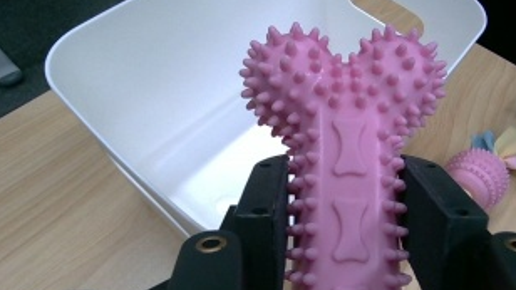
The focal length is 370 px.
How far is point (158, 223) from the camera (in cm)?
30.9
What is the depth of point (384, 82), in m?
0.083
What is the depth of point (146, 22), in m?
0.248
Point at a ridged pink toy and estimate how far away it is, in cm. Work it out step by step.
Location: (476, 168)
Endpoints: (461, 153), (504, 195)
Span in pixels = sqrt((504 - 461)^2 + (195 - 153)^2) = 60 px
Real span: about 5.0 cm
Depth = focal length * real span / span in pixels = 370 * 5.0 / 60 = 30.8 cm
